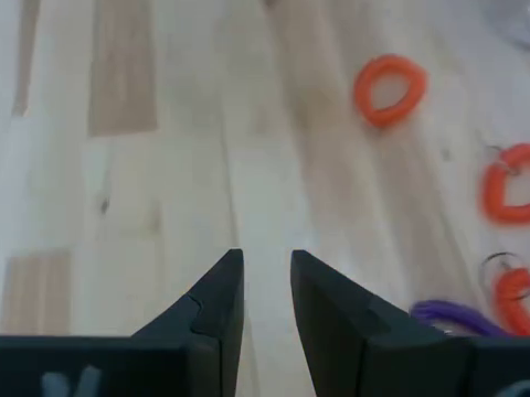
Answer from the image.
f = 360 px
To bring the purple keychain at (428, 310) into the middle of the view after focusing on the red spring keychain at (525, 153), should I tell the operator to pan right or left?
left

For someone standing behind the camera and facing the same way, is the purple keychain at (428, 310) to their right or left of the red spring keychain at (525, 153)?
left

